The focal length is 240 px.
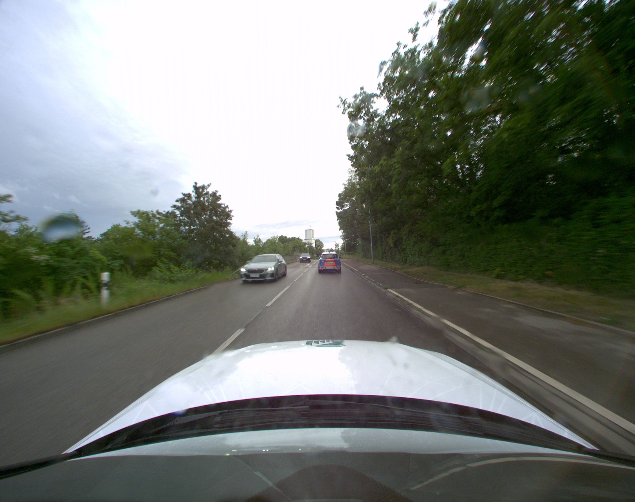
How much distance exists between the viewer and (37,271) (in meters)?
9.89

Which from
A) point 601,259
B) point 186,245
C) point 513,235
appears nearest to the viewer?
point 601,259

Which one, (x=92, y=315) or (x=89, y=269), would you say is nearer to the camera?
(x=92, y=315)

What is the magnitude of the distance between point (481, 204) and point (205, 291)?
13630 mm

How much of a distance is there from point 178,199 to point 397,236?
645 inches

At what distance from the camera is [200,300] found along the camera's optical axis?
26.6 ft

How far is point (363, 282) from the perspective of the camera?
11558mm

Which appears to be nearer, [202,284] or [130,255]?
[202,284]

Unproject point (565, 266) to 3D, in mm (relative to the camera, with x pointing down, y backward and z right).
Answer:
(456, -6434, 6595)

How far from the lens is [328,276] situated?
48.4 ft

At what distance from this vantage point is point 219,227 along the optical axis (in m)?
14.9

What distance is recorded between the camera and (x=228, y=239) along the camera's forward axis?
16874mm

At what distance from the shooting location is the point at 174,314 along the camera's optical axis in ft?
20.4

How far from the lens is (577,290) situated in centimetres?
611

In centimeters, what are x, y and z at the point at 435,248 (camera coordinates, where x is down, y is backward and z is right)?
(-6, -1348, 646)

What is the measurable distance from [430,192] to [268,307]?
13.3 m

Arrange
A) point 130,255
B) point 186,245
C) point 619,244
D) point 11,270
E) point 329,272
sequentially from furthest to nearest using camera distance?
point 329,272 > point 186,245 > point 130,255 > point 11,270 > point 619,244

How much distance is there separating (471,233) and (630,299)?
628cm

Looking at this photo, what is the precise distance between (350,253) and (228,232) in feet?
159

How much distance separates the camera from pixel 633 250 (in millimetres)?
4975

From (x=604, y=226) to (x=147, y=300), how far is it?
1242cm

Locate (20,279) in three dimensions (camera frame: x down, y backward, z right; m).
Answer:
(1.14, -9.28, -11.77)
